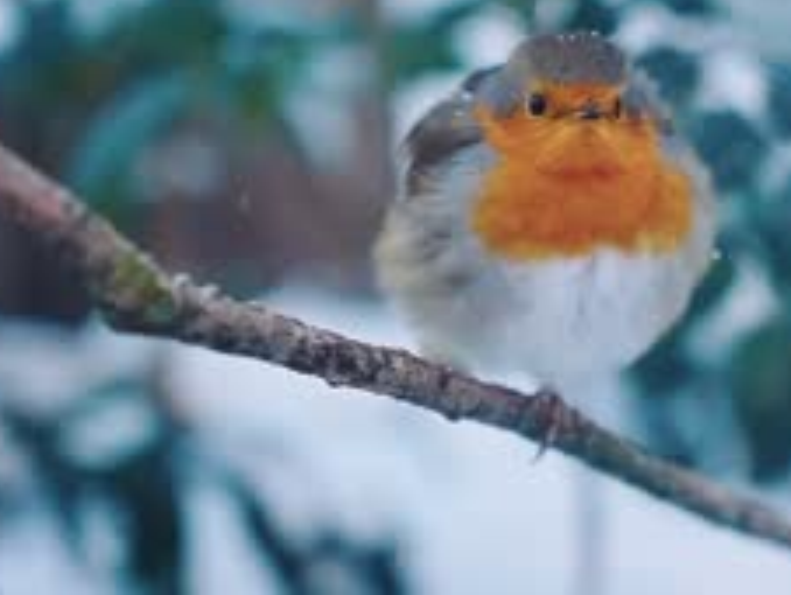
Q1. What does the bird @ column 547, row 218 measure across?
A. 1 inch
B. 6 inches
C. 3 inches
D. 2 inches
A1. C

